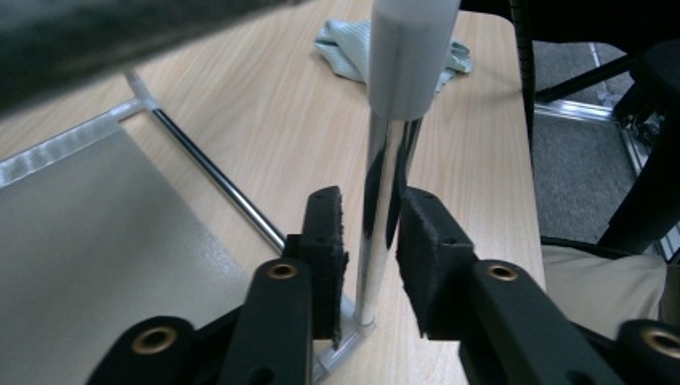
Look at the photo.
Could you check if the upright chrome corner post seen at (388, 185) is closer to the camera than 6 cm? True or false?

False

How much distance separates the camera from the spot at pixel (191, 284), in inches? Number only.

8.3

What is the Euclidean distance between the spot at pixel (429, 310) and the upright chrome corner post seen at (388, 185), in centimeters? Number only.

3.0

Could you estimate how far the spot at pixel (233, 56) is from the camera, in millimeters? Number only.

349

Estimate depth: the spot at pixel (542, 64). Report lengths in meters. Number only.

1.411

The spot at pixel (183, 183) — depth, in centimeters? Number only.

25.6

